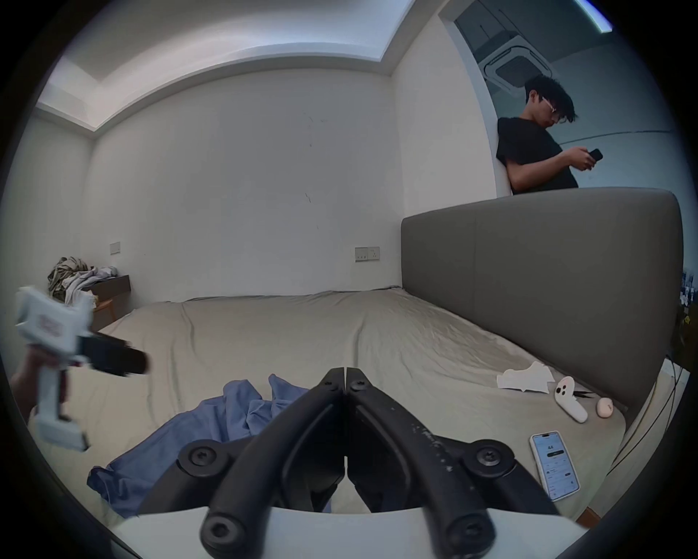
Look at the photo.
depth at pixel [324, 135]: 1.23 metres
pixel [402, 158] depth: 1.34 metres
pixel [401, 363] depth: 0.55 metres
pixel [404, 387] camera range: 0.45 metres
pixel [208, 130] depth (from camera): 1.04 metres
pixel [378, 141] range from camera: 1.30 metres
